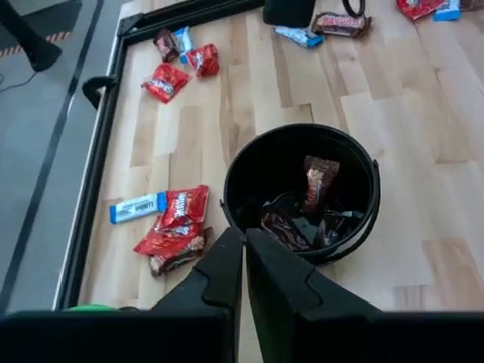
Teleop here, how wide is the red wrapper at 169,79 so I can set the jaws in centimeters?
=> The width of the red wrapper at 169,79 is 7.0 centimetres.
